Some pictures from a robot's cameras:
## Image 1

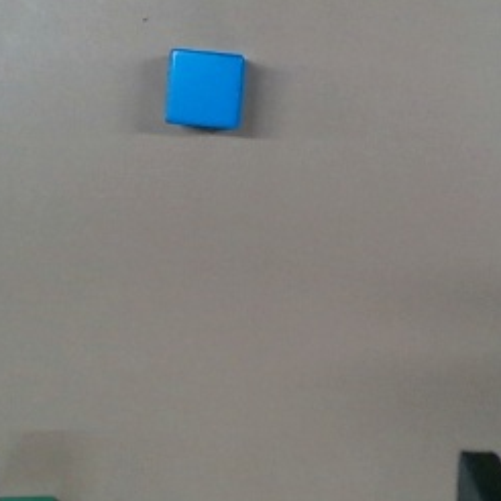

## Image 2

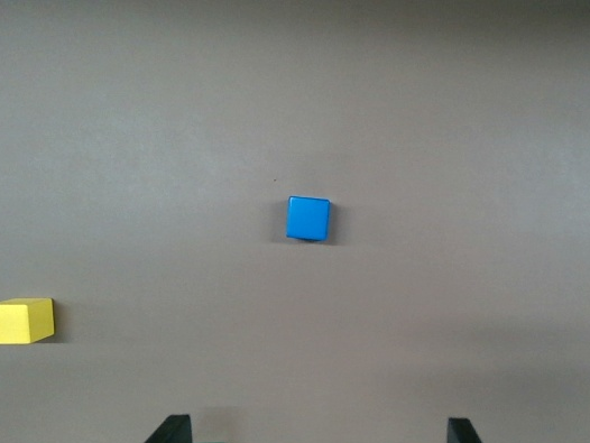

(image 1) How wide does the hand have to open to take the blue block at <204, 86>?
5.4 centimetres
